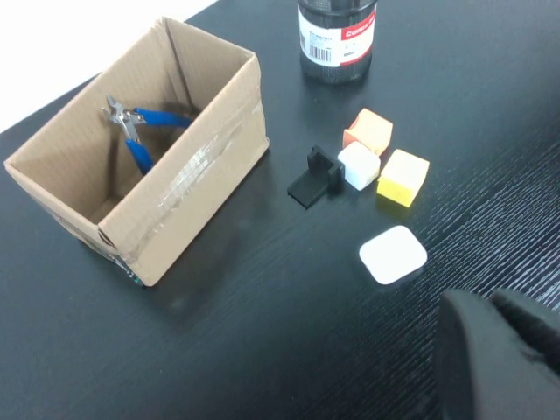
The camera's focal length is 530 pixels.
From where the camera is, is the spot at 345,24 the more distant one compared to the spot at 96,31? no
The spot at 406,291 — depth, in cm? approx. 47.2 centimetres
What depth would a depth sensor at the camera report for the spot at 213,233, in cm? approx. 51.9 centimetres
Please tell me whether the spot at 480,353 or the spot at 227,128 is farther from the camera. the spot at 227,128
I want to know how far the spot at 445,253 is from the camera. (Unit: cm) approx. 48.7 centimetres
